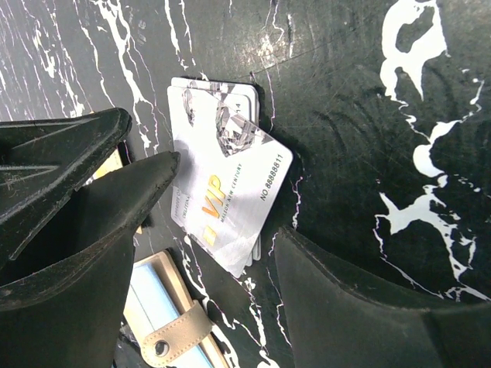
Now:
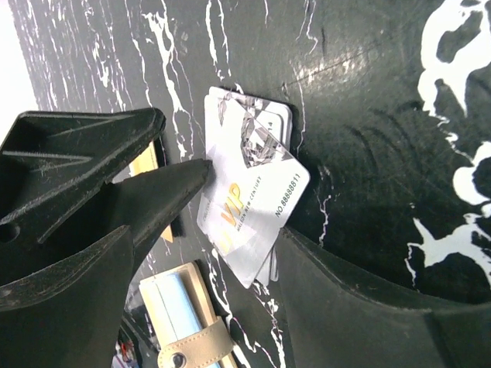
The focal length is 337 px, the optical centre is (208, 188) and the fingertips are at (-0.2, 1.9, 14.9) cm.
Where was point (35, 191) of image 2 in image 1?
[2, 207]
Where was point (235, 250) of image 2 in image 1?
[221, 240]
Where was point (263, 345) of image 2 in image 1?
[242, 322]
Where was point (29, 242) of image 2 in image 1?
[0, 260]
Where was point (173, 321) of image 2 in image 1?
[146, 309]
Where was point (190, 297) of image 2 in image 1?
[165, 284]
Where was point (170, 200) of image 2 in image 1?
[140, 197]
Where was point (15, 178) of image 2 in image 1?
out of view
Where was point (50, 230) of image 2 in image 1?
[22, 245]
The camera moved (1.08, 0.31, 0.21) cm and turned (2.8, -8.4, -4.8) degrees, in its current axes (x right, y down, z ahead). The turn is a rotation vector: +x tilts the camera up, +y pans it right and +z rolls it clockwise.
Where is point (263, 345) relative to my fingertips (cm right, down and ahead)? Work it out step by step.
Same point in image 1: (242, 322)
Lens distortion: small
With the camera's turn undone = (242, 322) rotated by (-2.8, 8.4, 4.8) degrees = (282, 350)
Shift in x = 282 − 263 = 19 px
Pixels from centre = 282 − 208 = 74 px
Depth = (focal length × move right − pixels from centre × move ahead) ÷ shift = (337 × 1.08 − 74 × 0.21) ÷ 19 = (363.96 − 15.54) ÷ 19 = 348.42 ÷ 19 = 18.3 cm
Right of the camera = (x − centre x) × depth ÷ focal length = (263 − 208) × 18.3 ÷ 337 = 3.0 cm
Down from the camera = (y − centre y) × depth ÷ focal length = (345 − 188) × 18.3 ÷ 337 = 8.5 cm
From the fingertips = (right, down, depth) − fingertips = (3.0, 8.5, 18.3) − (-0.2, 1.9, 14.9) = (3.2, 6.6, 3.4) cm
If I closed now, would that point be between the fingertips? no
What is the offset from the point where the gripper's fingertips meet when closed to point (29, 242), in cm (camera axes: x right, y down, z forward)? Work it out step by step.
Same point in image 1: (0, 260)
Lens distortion: small
With the camera's turn undone = (0, 260) rotated by (-2.8, 8.4, 4.8) degrees = (56, 257)
Shift in x = 56 − 29 = 27 px
Pixels from centre = 56 − 208 = -152 px
Depth = (focal length × move right − pixels from centre × move ahead) ÷ shift = (337 × 1.08 − (-152) × 0.21) ÷ 27 = (363.96 − (-31.92)) ÷ 27 = 395.88 ÷ 27 = 14.7 cm
Right of the camera = (x − centre x) × depth ÷ focal length = (29 − 208) × 14.7 ÷ 337 = -7.8 cm
Down from the camera = (y − centre y) × depth ÷ focal length = (242 − 188) × 14.7 ÷ 337 = 2.4 cm
From the fingertips = (right, down, depth) − fingertips = (-7.8, 2.4, 14.7) − (-0.2, 1.9, 14.9) = (-7.6, 0.5, -0.2) cm
If I closed now, would that point be between the fingertips? no
